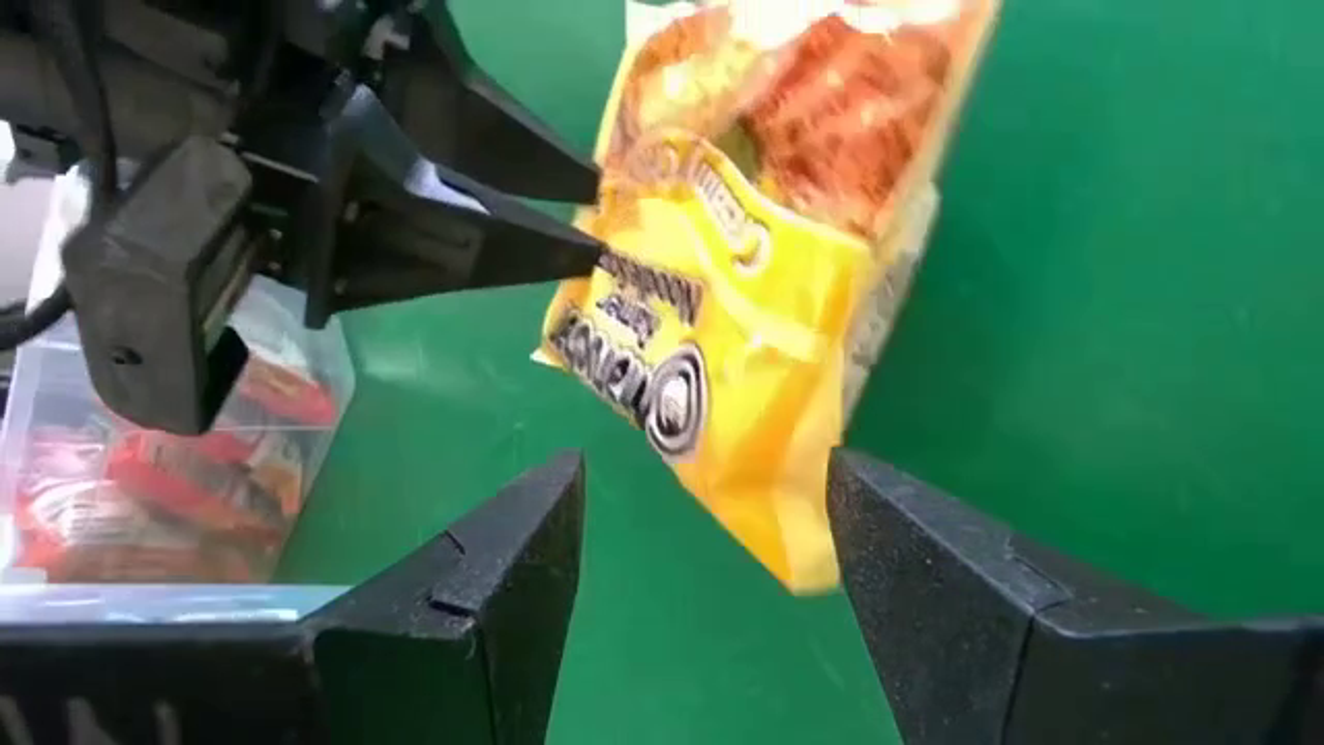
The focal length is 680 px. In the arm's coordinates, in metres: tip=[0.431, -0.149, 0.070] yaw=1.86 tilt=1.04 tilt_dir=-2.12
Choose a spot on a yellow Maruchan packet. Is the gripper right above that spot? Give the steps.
Yellow Maruchan packet: at (783, 102)
Going straight down, the gripper lands at: (931, 523)
Gap right in the image: about 0.010 m, after correcting for the viewing angle (in raw pixels, the point is left of the landing spot)
Gap up in the image: about 0.075 m
Image right, in the arm's axes = (cos(yaw), sin(yaw)) = (cos(1.86), sin(1.86)) = (-0.285, 0.958)
Image up, in the arm's axes = (-sin(yaw), cos(yaw)) = (-0.958, -0.285)
Move = gap right * image right + gap up * image up = 0.010 * (-0.285, 0.958) + 0.075 * (-0.958, -0.285) = (-0.075, -0.012) m
New position = tip + move = (0.431, -0.149) + (-0.075, -0.012) = (0.356, -0.161) m
Length of the move = sqrt((-0.075)^2 + (-0.012)^2) = 0.076 m
Lined up (within 0.02 m)? 0.076 >= 0.02, so no
